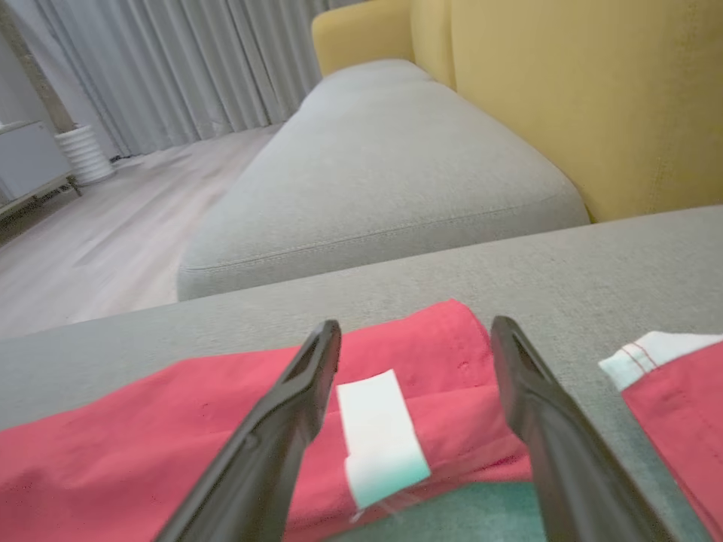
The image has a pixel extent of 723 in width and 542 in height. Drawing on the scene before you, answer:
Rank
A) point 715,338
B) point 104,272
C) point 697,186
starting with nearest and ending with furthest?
point 715,338 < point 697,186 < point 104,272

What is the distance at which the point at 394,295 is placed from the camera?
25.7 cm

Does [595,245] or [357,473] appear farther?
[595,245]

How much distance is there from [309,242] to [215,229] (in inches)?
5.91

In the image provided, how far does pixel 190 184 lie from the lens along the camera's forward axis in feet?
7.394

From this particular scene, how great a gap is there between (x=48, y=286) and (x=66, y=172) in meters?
1.447

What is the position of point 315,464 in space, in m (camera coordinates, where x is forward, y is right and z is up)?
(0.137, -0.017, -0.073)

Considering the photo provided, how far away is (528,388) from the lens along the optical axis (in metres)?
0.076

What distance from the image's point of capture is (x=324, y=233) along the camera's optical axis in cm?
46.5

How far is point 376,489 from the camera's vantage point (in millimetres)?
124

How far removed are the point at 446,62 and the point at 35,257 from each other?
6.330 feet

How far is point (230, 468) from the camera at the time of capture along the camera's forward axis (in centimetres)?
6.4

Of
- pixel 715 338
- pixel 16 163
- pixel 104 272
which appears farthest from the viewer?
pixel 16 163

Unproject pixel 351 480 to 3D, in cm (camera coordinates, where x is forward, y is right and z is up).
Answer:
(12.7, -0.4, -7.4)

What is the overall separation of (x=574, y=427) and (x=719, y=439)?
8.3cm

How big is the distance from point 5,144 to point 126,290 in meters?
1.645

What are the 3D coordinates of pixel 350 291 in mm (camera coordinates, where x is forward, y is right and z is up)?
(279, -8, -16)

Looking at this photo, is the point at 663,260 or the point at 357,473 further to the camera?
the point at 663,260

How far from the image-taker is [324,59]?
8.124ft

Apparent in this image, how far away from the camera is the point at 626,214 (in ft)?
1.355

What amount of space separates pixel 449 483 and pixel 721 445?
9.0cm

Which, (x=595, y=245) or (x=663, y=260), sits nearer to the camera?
(x=663, y=260)

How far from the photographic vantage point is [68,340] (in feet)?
1.071
